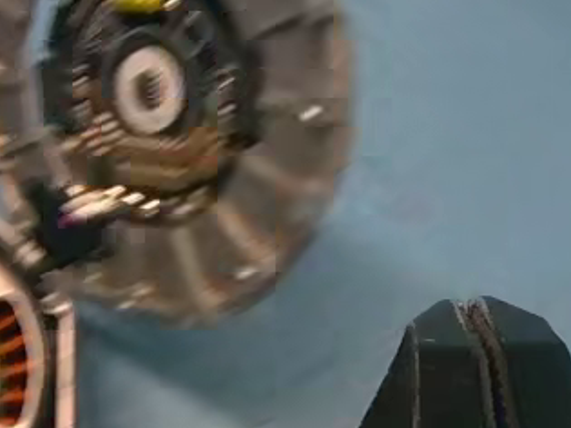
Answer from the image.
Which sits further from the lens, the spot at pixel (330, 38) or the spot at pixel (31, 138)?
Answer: spot at pixel (31, 138)
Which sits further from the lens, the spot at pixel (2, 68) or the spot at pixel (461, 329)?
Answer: spot at pixel (2, 68)
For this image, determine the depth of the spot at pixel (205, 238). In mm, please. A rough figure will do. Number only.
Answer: 142
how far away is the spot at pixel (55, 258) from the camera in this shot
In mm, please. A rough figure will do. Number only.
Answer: 152
